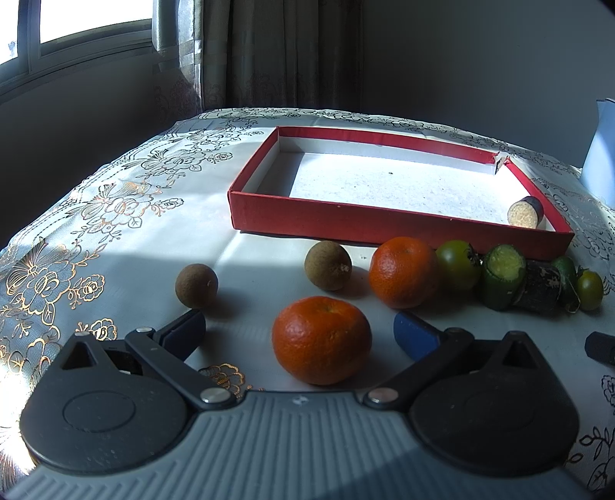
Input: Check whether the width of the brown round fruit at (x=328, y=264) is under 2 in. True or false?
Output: true
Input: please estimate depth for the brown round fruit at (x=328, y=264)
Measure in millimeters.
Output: Roughly 168 mm.
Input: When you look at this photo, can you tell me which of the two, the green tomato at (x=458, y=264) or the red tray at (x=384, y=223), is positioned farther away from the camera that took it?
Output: Probably the red tray.
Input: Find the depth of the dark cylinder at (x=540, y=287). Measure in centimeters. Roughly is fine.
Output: 14 cm from the camera.
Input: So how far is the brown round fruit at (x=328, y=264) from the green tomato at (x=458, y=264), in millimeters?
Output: Looks like 82 mm.
